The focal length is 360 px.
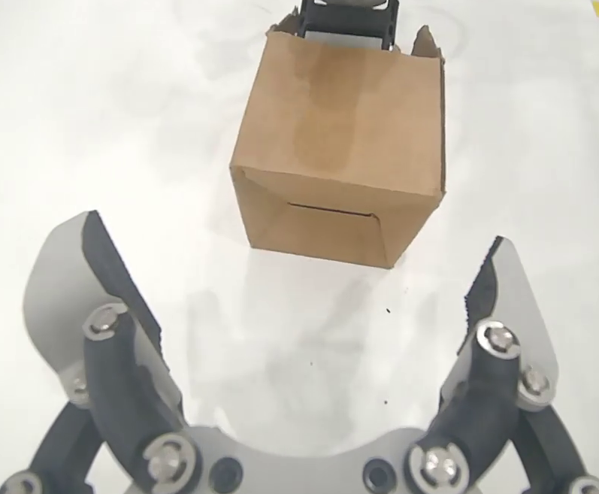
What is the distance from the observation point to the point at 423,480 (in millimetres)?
56

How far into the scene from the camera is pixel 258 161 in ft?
0.456

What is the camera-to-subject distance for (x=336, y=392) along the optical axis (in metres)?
0.178

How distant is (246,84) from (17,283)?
0.190m

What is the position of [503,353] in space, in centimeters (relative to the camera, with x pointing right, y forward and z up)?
(4.6, 8.0, -2.4)

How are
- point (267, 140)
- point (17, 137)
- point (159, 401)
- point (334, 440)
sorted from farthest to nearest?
1. point (17, 137)
2. point (334, 440)
3. point (267, 140)
4. point (159, 401)

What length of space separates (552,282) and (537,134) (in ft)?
0.372

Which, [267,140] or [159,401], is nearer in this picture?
[159,401]

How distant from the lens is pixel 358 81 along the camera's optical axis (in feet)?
0.507

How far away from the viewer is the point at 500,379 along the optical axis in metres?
0.075

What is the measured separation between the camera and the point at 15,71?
259 mm

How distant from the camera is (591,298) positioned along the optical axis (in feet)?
0.649

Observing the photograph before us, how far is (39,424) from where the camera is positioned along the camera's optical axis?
168 mm

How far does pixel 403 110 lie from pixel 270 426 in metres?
0.154

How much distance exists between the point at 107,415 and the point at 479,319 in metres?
0.087

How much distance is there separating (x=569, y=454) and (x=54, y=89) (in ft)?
1.102

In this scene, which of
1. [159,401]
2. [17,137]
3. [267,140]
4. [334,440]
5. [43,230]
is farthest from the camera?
[17,137]

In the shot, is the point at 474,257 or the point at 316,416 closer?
the point at 316,416

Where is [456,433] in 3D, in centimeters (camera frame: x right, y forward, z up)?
(2.8, 6.5, -3.4)

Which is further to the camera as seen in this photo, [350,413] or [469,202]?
[469,202]

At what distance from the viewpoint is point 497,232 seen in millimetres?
214

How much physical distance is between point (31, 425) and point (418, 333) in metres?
0.192

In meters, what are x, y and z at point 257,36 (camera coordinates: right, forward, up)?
(-0.034, 0.279, 0.170)
